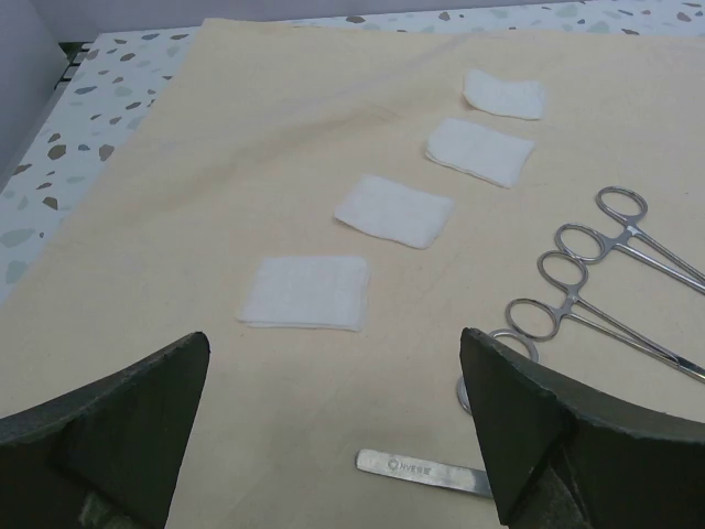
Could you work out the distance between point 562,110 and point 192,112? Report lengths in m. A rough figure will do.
0.30m
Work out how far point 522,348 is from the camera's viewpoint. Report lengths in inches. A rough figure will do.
9in
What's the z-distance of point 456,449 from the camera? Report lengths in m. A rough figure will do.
0.20m
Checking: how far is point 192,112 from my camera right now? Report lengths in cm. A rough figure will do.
36cm
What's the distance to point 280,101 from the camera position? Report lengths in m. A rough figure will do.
0.36m
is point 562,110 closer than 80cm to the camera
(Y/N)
Y
